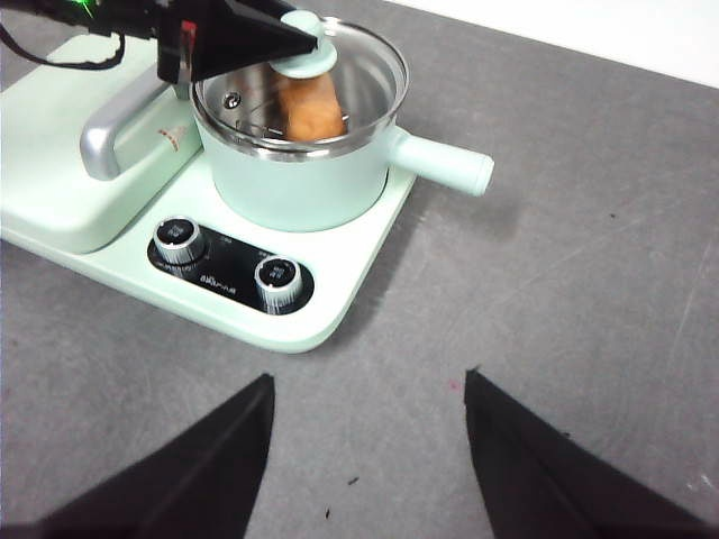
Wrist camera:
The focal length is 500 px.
**Question:** How far is the steamer located at 298,181 from where the picture was taken (millimetres)?
**Answer:** It's 360 millimeters away.

**Question:** What's the distance to the orange-brown potato located at 309,107 from the camera position (millimetres)?
**Answer:** It's 376 millimeters away.

**Question:** Pixel 552,471 vs pixel 686,475: is the first one nearer the camera?
**Answer:** yes

**Question:** What is the true 3D distance from the lid located at 360,67 to pixel 273,510 (millimetres)?
**Answer:** They're about 333 millimeters apart.

